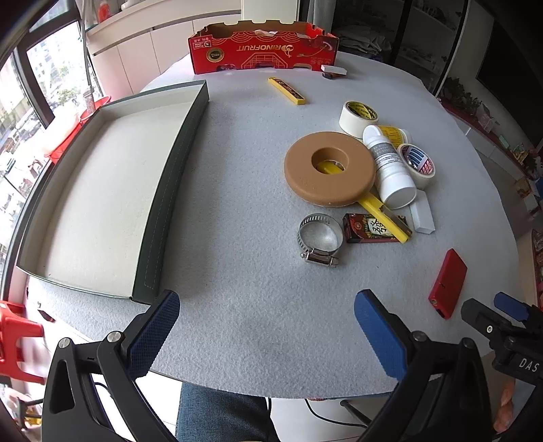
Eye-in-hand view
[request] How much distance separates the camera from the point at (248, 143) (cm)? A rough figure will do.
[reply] 22 centimeters, roughly.
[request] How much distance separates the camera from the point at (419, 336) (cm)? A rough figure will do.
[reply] 6 centimeters, roughly.
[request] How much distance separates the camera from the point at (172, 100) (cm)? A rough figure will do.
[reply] 25 centimeters, roughly.
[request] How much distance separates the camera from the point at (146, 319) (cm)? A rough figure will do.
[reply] 8 centimeters, roughly.
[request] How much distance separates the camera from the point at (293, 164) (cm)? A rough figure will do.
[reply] 18 centimeters, roughly.
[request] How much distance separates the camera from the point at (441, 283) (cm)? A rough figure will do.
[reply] 14 centimeters, roughly.
